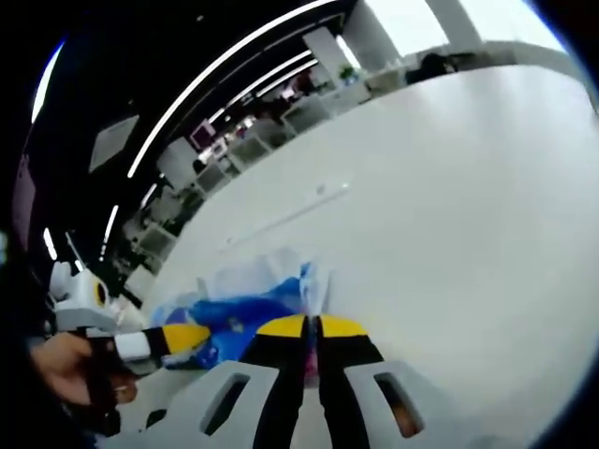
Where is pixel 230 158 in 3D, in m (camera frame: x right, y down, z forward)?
(-1.330, -1.179, 3.053)

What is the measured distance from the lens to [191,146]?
4.22 m

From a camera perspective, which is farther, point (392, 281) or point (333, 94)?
point (333, 94)

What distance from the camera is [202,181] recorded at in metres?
2.46

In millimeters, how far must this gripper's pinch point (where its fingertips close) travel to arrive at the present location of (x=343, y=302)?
24

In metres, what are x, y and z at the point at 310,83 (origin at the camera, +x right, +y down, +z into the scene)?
(0.037, -3.844, 4.283)

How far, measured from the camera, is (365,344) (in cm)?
7.3

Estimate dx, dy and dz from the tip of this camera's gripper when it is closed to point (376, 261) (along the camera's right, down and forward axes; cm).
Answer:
(4.5, -2.8, 2.8)

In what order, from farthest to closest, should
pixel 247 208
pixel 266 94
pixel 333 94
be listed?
pixel 266 94 > pixel 333 94 > pixel 247 208

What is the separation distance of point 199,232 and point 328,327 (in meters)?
0.60

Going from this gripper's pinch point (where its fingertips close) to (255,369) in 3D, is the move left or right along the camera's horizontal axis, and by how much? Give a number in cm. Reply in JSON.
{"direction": "left", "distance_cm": 3.1}

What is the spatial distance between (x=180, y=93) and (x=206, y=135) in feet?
4.41

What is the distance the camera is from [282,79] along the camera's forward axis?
161.00 inches

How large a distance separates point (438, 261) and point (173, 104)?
4.52 metres

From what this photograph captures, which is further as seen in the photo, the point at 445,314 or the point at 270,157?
the point at 270,157

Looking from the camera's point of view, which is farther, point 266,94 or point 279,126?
point 266,94

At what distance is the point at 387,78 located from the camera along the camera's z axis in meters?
2.32

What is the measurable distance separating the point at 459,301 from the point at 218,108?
555.6 centimetres

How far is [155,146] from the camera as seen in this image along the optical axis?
3707mm

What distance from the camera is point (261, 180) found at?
557 mm

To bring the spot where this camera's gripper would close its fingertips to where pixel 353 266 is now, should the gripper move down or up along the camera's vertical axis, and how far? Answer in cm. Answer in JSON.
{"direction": "up", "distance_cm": 2.2}

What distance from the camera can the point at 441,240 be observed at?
0.430 feet

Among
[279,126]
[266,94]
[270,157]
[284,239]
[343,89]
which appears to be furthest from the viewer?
[266,94]

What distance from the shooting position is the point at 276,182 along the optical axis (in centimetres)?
45.4

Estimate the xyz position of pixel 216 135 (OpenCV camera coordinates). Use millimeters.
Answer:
(-1543, -1552, 2808)

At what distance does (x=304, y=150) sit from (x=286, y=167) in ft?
0.29

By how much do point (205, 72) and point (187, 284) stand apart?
4.10 m
